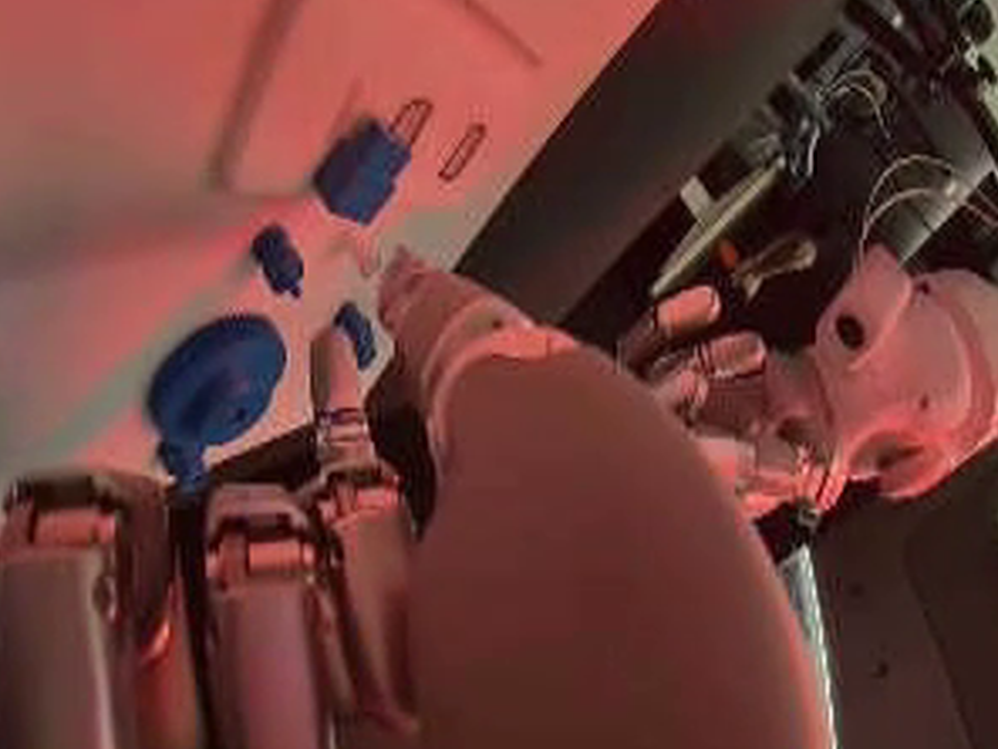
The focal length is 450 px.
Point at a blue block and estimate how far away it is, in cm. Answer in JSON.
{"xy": [359, 173], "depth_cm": 12.2}
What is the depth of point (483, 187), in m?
0.212
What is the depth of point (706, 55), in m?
0.240
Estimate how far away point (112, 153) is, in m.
0.081
